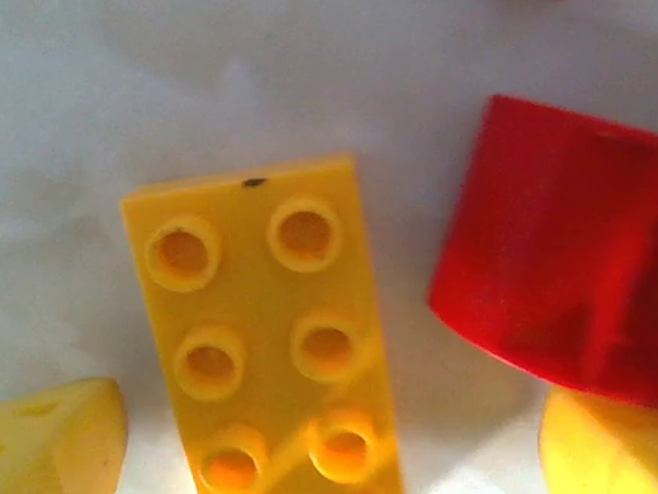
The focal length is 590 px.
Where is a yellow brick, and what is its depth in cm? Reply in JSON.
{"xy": [255, 273], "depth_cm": 8.0}
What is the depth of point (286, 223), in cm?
8.0
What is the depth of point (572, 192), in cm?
6.9
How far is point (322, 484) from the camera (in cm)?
8.8
